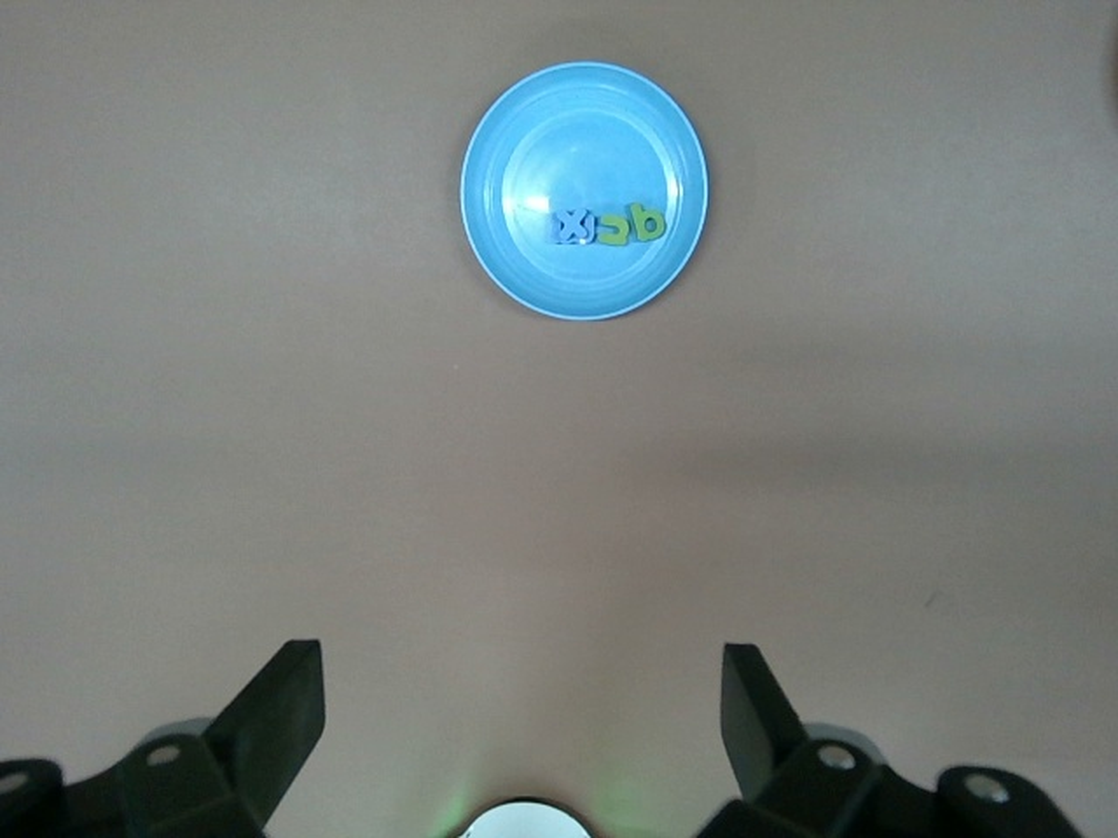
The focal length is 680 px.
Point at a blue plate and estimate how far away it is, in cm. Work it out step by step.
Pixel: (584, 170)
Endpoints: (584, 63), (584, 318)
Apparent size = 318 - 63 = 255 px
Physical size ≈ 19.7 cm
Depth = focal length · physical size / apparent size = 680 · 19.7 / 255 = 52.5 cm
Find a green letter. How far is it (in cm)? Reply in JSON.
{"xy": [641, 217], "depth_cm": 56.2}
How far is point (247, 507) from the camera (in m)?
0.65
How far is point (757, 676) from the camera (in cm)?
13.2
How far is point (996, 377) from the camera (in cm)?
59.0
